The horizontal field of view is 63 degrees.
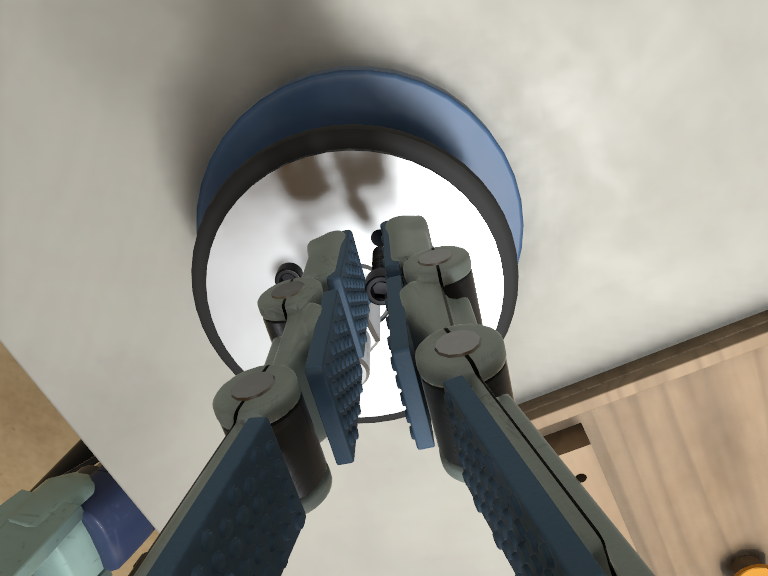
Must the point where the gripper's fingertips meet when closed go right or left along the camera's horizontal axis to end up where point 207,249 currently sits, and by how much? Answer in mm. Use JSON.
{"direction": "left", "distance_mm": 63}

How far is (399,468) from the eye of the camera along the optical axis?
0.370 metres

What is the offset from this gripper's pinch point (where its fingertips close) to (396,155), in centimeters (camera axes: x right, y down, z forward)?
(0.7, -4.6, 4.5)

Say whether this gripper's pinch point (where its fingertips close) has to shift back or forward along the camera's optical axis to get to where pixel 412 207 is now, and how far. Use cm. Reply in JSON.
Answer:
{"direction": "forward", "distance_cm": 5.2}

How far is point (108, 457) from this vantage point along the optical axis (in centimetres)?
36.5

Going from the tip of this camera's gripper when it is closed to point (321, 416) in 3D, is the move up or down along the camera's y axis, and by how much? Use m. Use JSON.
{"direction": "down", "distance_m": 0.024}

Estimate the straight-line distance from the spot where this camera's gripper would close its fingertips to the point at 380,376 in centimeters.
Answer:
9.0

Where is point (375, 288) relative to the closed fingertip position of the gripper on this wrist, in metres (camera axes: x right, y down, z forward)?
(0.000, 0.000, 0.019)

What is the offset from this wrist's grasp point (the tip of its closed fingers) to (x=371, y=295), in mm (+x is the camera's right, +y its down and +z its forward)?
(-1, 2, 16)

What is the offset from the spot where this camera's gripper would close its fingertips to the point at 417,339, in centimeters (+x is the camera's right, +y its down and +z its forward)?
(0.9, 1.0, -4.3)

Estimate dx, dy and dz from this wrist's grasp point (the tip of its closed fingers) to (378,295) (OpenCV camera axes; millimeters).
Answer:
(1, 2, 19)

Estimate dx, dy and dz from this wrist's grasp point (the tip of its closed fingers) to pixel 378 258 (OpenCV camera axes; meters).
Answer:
(0.001, -0.010, 0.032)

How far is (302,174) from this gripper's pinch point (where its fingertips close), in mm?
66

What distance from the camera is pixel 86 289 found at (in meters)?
0.318

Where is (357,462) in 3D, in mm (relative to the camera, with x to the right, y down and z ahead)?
(-16, 102, 368)

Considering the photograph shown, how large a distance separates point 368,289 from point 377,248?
2.9 centimetres

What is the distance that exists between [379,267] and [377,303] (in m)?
0.013

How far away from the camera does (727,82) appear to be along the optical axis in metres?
0.275

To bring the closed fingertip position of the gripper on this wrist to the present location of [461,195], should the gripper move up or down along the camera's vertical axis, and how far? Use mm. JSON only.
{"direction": "up", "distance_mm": 33}
